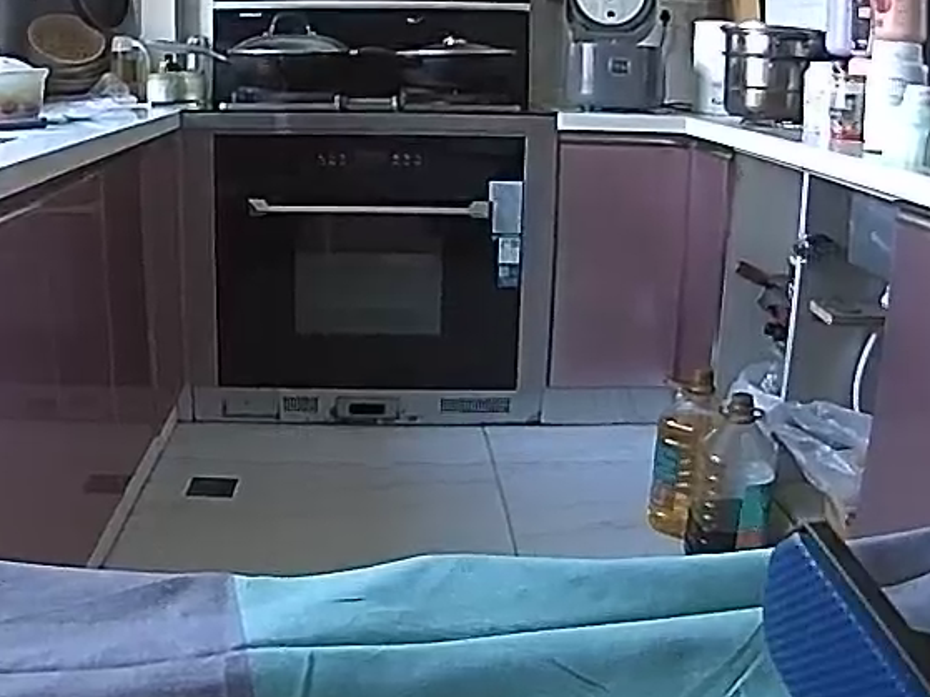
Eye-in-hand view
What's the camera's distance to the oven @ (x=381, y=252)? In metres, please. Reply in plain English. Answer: Its depth is about 2.48m.
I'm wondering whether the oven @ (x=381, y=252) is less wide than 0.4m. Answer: No.
